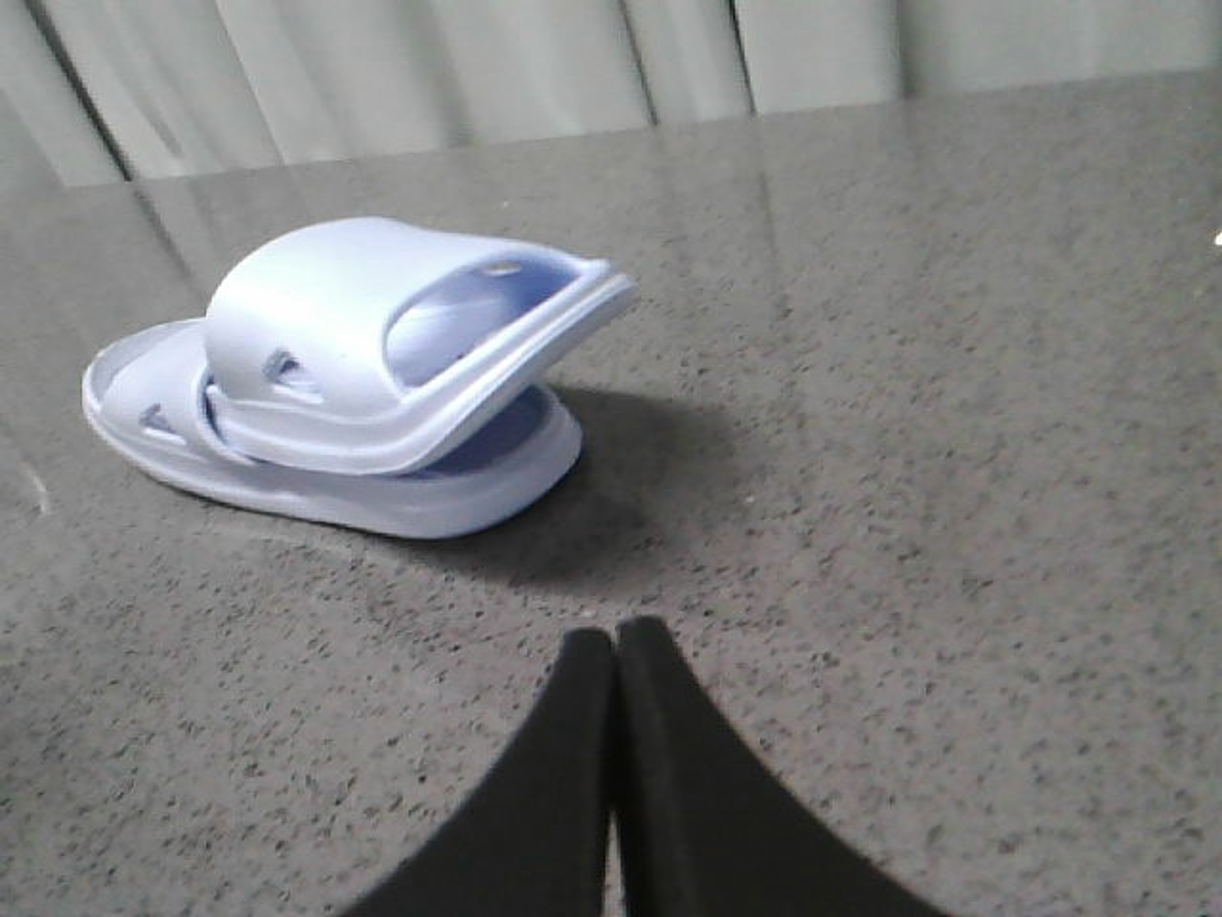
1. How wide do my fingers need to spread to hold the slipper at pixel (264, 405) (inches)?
4.2 inches
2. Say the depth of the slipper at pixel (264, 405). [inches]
11.5 inches
